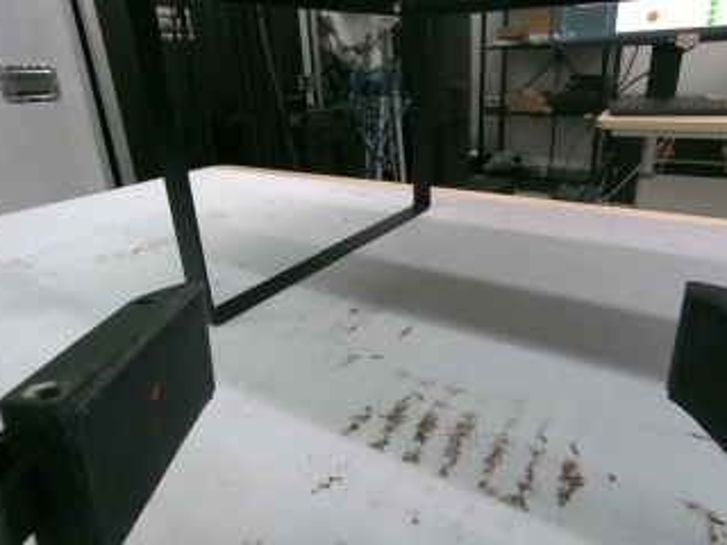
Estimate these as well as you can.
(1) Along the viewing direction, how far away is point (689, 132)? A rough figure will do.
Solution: 39 inches.
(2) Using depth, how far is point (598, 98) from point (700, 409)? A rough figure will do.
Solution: 112 inches.
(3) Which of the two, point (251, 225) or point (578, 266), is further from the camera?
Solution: Point (251, 225).
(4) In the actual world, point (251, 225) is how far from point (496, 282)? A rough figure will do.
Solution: 8 inches.
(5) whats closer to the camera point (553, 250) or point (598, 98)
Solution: Point (553, 250).
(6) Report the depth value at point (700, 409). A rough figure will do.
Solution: 3 inches.
